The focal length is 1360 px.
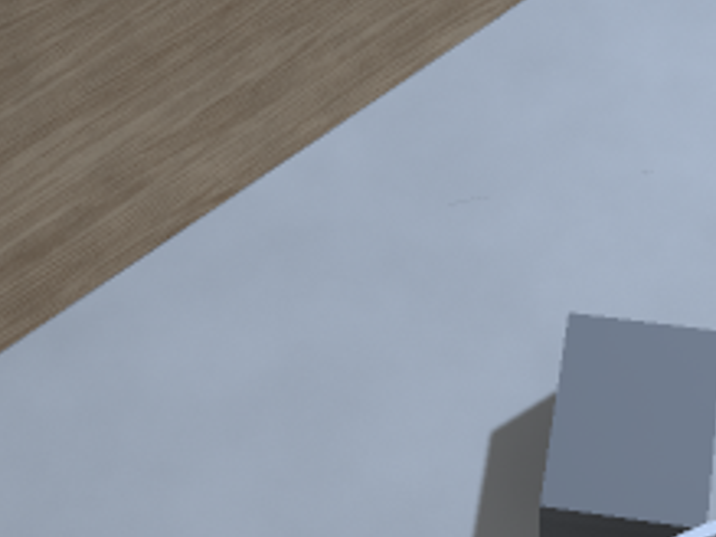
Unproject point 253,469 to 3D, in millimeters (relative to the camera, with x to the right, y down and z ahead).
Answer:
(-33, 63, 428)

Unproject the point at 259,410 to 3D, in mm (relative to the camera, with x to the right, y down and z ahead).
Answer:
(-31, 46, 438)

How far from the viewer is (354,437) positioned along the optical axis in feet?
1.409

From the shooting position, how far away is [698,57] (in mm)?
491

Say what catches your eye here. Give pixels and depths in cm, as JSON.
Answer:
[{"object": "block", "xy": [629, 440], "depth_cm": 36.7}]

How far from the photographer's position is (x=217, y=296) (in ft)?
1.515

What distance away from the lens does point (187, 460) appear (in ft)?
1.417

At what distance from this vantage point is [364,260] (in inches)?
18.21

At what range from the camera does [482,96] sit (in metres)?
0.492

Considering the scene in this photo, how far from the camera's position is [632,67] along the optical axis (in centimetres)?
49.2

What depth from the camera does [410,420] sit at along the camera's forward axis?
43.0 cm
